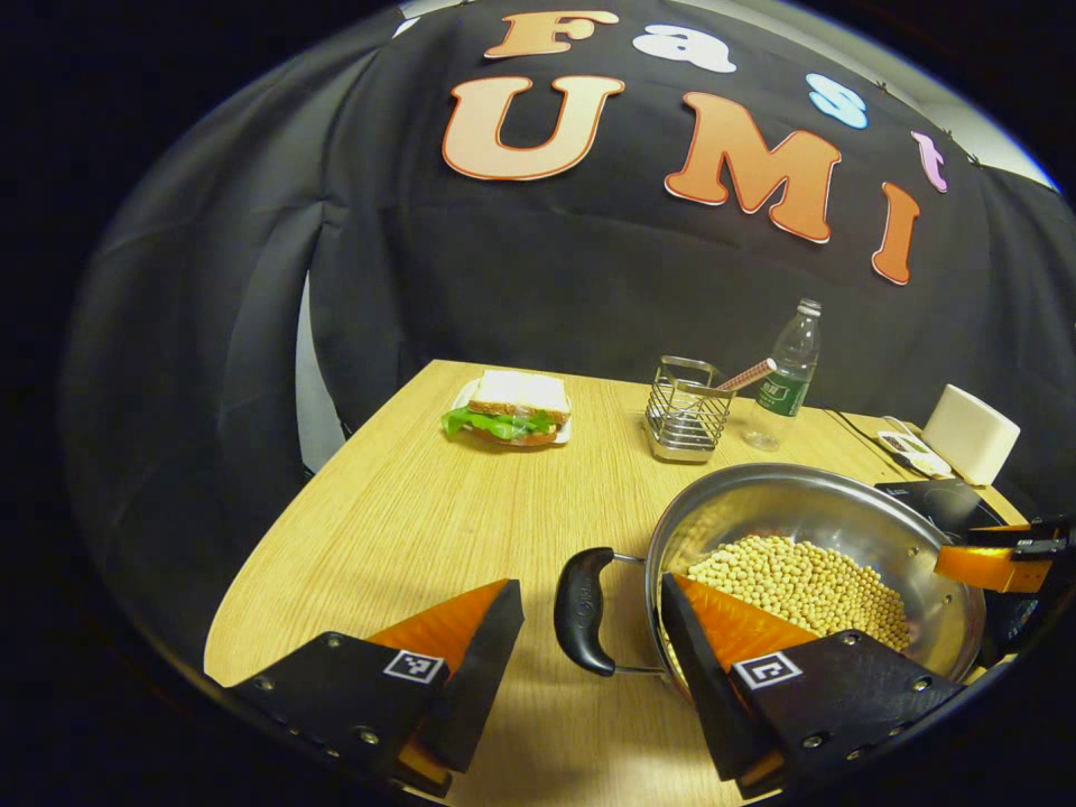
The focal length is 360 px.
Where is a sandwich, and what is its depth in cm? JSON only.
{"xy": [513, 413], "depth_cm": 36.9}
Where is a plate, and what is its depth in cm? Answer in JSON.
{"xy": [563, 429], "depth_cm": 40.8}
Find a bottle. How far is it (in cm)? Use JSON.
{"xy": [797, 345], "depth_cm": 41.1}
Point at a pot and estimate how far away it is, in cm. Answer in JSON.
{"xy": [767, 500], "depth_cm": 25.5}
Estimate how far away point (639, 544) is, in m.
0.277
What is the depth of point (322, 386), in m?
0.599
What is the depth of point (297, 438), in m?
0.533
